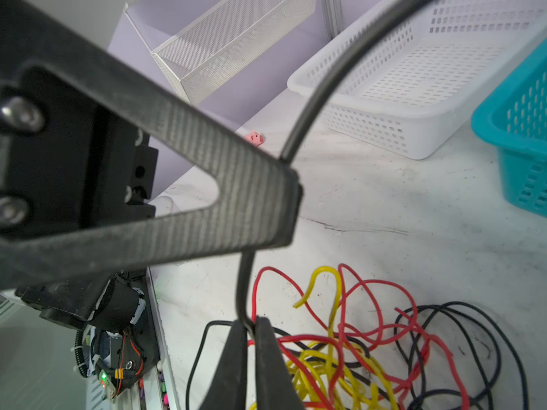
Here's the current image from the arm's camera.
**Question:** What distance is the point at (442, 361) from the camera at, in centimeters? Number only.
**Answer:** 21.5

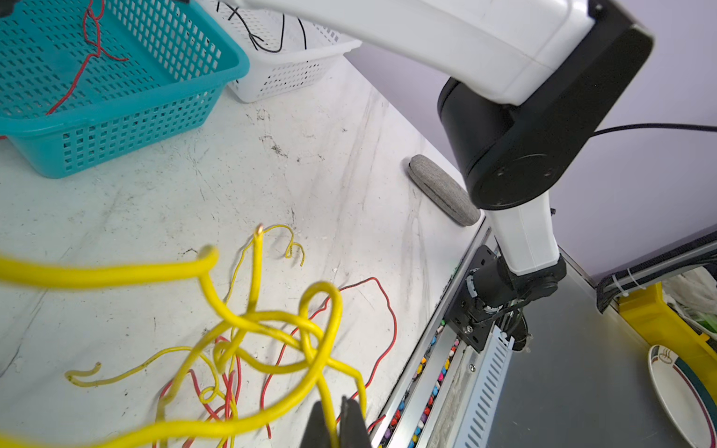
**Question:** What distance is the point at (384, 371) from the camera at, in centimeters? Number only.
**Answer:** 37.9

